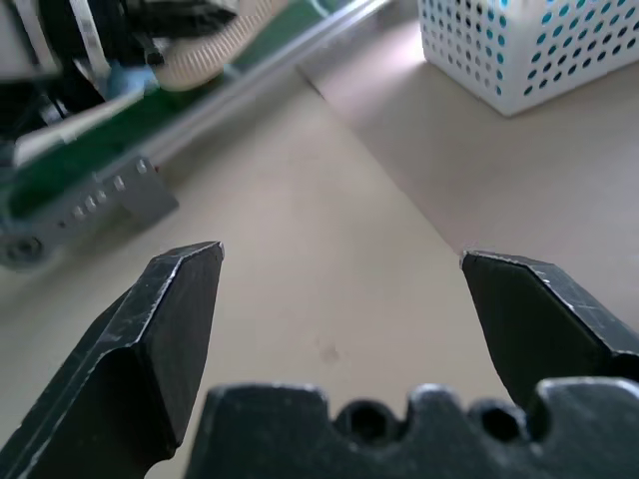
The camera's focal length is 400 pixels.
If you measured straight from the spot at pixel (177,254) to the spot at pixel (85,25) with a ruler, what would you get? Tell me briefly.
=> 0.275 meters
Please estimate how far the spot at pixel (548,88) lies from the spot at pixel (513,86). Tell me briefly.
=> Close to 0.042 meters.
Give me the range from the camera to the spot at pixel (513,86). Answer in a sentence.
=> The spot at pixel (513,86) sits about 0.325 meters away.
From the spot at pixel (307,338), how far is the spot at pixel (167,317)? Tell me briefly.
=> Roughly 0.204 meters in a straight line.
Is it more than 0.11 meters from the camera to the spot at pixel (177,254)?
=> No
